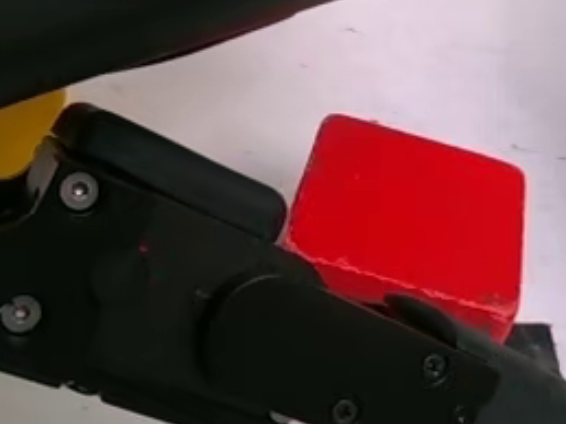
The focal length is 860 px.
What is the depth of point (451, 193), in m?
0.170
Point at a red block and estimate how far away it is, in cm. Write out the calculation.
Location: (398, 213)
Endpoints: (297, 192), (520, 256)
Size in the image = sqrt((520 - 297)^2 + (256 - 192)^2) = 232 px
Physical size ≈ 4.4 cm
Depth = focal length * physical size / size in the image = 860 * 4.4 / 232 = 16.3 cm
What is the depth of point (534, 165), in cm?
26.2
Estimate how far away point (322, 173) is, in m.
0.168
